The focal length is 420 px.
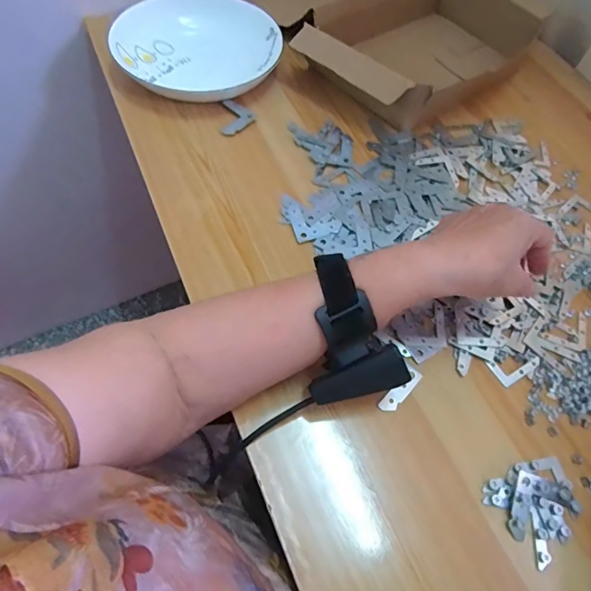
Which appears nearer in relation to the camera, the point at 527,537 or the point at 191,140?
the point at 527,537

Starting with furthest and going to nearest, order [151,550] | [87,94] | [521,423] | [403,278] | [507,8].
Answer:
1. [87,94]
2. [507,8]
3. [521,423]
4. [403,278]
5. [151,550]

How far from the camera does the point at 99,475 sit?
0.199m

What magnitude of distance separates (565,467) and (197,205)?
39.2 centimetres

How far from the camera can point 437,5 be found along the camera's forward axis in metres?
0.611

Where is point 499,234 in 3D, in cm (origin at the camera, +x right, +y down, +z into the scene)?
(13.8, -4.1, 28.6)

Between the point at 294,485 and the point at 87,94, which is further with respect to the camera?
the point at 87,94

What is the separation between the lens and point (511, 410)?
341 millimetres

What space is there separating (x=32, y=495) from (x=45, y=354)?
83mm

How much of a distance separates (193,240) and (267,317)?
17.3cm

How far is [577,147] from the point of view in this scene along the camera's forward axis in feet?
1.699

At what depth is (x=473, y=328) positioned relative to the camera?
1.213 ft

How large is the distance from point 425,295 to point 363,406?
108 millimetres

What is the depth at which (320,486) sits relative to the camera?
0.303 m

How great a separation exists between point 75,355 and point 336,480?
197 millimetres

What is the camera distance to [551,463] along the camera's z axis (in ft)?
1.057

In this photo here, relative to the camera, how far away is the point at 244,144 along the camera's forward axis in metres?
0.477

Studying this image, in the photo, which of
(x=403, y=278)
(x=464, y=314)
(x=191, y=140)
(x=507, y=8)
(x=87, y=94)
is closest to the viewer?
(x=403, y=278)

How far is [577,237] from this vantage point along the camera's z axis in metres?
0.436

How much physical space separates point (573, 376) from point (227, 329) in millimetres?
297

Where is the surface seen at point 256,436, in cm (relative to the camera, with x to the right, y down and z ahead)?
(-2.9, 10.4, 31.2)

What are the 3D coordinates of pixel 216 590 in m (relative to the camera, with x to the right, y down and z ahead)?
(-0.032, 0.118, 0.168)
